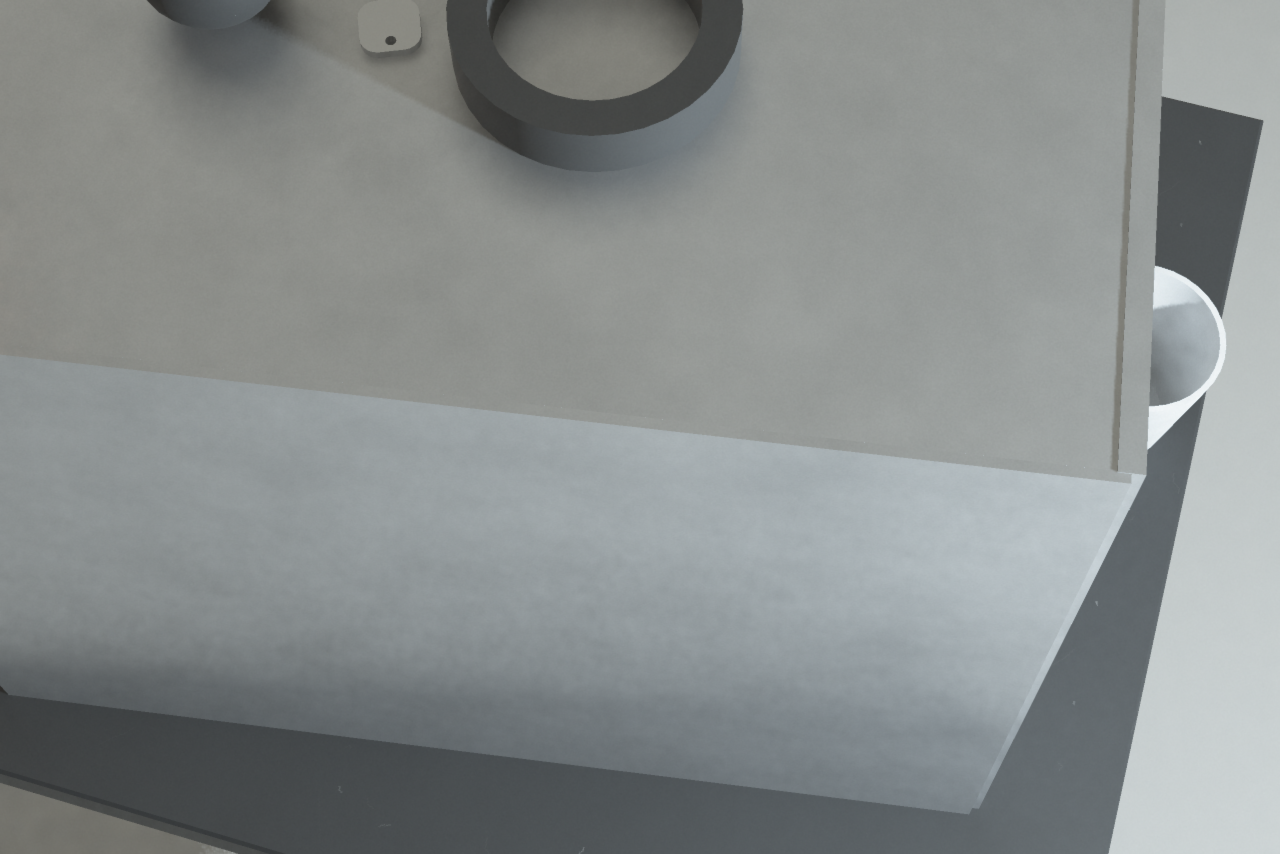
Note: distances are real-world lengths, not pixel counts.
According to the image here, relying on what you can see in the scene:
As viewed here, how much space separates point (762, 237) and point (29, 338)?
0.831 feet

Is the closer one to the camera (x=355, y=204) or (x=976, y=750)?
(x=355, y=204)

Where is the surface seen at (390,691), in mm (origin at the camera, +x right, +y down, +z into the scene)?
(-119, 126, 1054)

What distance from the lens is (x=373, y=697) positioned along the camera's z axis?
106.8 cm

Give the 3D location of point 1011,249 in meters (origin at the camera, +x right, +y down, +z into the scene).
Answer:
(0.128, -0.061, 0.761)

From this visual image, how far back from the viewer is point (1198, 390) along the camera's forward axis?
1.115m

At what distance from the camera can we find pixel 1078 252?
0.760 metres

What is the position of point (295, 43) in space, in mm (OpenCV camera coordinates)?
(-125, -139, 799)

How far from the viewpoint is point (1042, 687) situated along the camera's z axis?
3.760 ft

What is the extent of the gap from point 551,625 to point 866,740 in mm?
181

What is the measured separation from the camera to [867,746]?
1034mm

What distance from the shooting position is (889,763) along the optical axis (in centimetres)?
105.5

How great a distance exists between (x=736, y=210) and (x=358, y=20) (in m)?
0.156

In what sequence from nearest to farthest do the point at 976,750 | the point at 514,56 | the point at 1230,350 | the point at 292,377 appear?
the point at 292,377
the point at 514,56
the point at 976,750
the point at 1230,350

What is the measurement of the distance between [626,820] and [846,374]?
1.453 feet

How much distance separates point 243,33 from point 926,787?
0.513 m

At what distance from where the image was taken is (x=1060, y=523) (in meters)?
0.762

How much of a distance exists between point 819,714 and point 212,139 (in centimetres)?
39.3

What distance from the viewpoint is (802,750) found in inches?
41.50

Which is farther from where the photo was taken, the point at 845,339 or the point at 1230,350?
the point at 1230,350

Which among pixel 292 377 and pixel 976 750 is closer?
pixel 292 377

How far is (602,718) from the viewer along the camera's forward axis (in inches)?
41.31

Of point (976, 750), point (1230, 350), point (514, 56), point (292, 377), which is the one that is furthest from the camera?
point (1230, 350)
